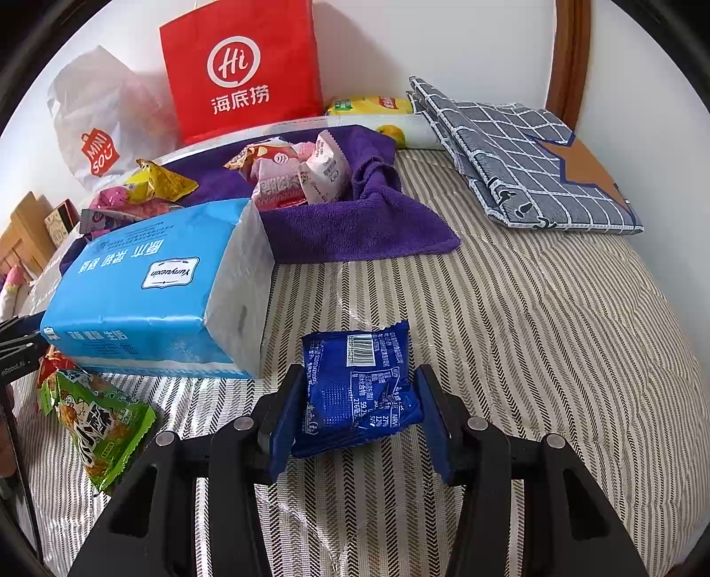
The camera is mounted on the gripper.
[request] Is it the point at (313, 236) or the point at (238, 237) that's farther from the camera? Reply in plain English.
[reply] My answer is the point at (313, 236).
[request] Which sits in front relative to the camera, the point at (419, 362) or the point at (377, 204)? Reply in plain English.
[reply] The point at (419, 362), I think.
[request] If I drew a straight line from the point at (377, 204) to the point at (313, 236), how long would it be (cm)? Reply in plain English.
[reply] Close to 4.3cm.
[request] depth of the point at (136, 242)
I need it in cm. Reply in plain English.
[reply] Close to 10.7cm.
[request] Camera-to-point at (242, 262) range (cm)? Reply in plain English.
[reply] Looks like 11.7cm.
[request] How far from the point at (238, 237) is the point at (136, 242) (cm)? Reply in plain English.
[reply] Approximately 6.3cm.
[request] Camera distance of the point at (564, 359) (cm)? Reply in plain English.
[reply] About 12.4cm.
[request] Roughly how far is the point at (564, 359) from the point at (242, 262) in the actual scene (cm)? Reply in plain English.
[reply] Approximately 18.1cm.
